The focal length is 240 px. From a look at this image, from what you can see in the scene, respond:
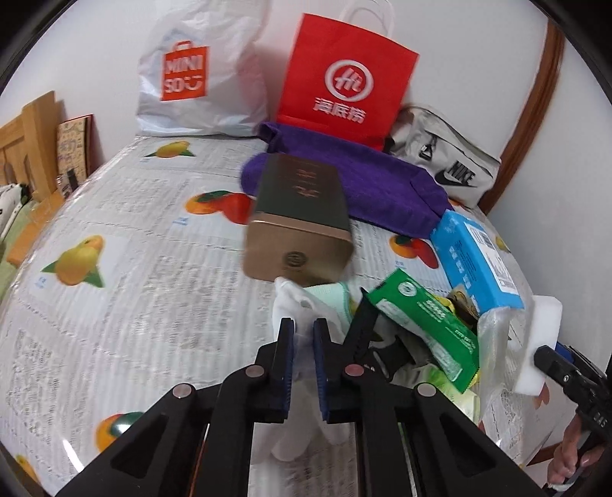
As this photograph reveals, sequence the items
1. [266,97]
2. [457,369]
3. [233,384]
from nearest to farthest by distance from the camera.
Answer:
1. [233,384]
2. [457,369]
3. [266,97]

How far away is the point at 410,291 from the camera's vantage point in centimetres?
20.0

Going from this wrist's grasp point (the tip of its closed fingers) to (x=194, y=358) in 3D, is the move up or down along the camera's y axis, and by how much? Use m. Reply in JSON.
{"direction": "down", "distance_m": 0.028}

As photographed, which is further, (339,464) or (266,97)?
(266,97)

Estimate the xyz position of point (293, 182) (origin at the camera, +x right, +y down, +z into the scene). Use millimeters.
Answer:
(-8, -70, 192)

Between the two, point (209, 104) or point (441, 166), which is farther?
point (441, 166)

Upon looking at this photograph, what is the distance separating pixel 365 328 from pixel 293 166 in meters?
0.160

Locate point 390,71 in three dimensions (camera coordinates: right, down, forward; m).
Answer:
(0.161, -0.356, 0.299)

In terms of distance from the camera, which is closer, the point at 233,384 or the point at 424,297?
the point at 233,384

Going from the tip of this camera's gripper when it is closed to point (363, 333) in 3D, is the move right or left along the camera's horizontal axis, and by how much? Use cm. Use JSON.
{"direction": "right", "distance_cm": 4.8}

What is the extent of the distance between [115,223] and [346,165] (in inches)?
14.67

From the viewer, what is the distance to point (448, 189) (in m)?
0.463

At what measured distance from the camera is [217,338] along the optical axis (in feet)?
0.501

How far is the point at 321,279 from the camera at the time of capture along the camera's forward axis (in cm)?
19.5

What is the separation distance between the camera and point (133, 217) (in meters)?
0.199

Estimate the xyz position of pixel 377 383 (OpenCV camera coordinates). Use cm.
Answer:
(2.6, 4.0, 7.0)

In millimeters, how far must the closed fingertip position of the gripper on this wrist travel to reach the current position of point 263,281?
76

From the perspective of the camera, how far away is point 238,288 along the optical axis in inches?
7.27

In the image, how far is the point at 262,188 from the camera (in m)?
0.179

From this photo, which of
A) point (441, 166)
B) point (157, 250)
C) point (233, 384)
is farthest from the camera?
point (441, 166)

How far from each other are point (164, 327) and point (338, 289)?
0.454 feet

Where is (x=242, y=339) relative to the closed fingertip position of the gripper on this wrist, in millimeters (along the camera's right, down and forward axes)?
(-42, 18, 27)

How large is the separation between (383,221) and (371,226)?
0.016 m

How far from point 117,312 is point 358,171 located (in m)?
0.407

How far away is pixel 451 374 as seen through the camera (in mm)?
149

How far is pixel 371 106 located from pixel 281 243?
375mm

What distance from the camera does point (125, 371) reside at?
4.49 inches
